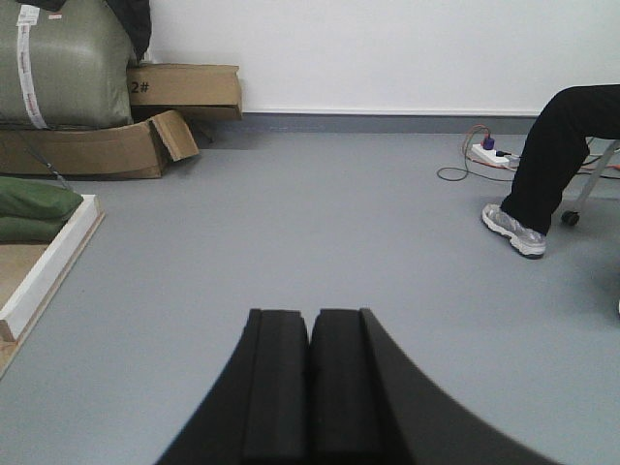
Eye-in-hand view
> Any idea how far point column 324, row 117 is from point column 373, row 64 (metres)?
My estimate is 0.38 meters.
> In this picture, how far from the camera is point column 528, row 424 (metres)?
Roughly 1.13 meters from the viewpoint.
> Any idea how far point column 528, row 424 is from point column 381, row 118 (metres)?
Close to 1.80 meters.
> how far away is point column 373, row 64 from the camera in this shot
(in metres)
Depth: 2.45 meters.
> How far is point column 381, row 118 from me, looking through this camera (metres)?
Estimated at 2.61 meters.
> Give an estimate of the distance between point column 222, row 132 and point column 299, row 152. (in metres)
Around 0.49 meters.
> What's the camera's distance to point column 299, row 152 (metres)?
It's roughly 2.43 meters from the lens.
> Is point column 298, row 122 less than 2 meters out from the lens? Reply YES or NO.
NO.
